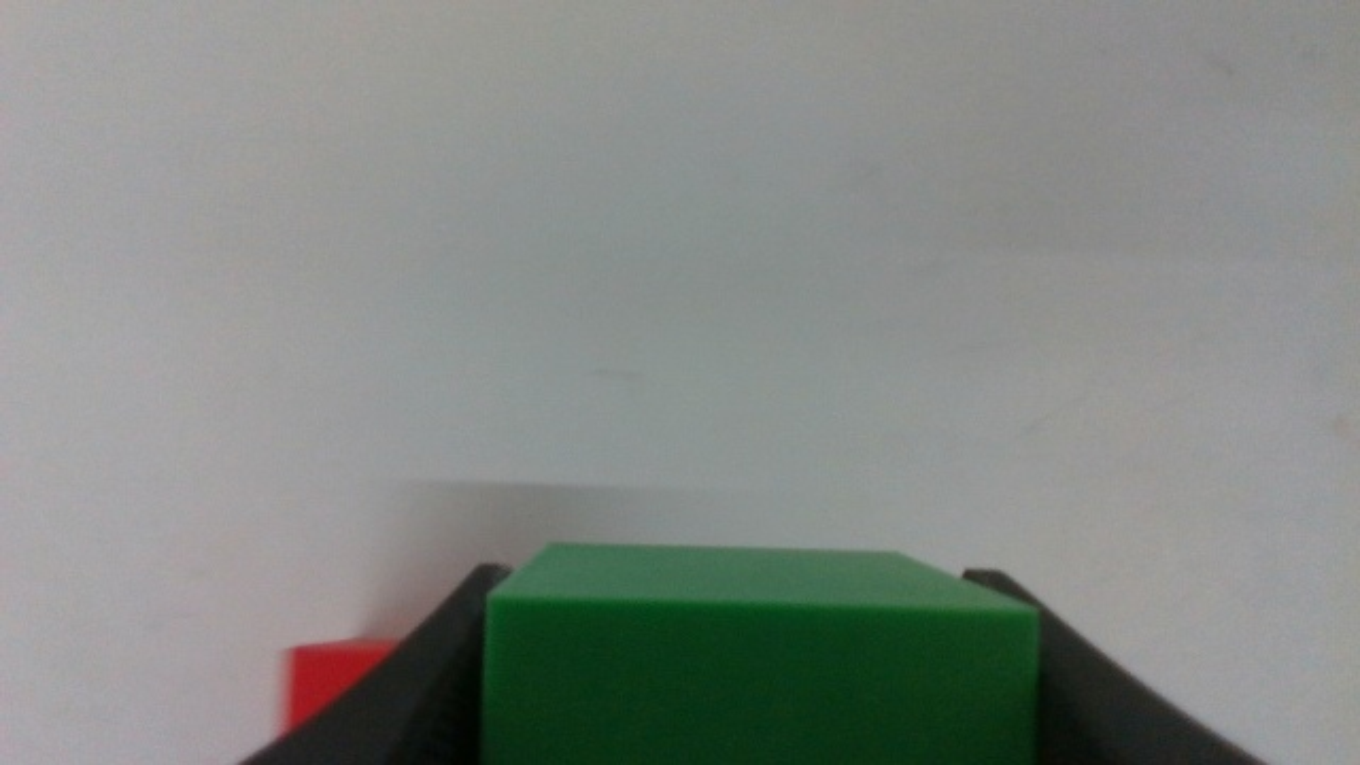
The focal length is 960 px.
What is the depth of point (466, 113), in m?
0.315
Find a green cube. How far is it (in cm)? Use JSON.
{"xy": [683, 655], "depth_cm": 9.4}
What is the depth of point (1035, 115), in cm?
33.0
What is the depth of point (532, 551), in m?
0.292
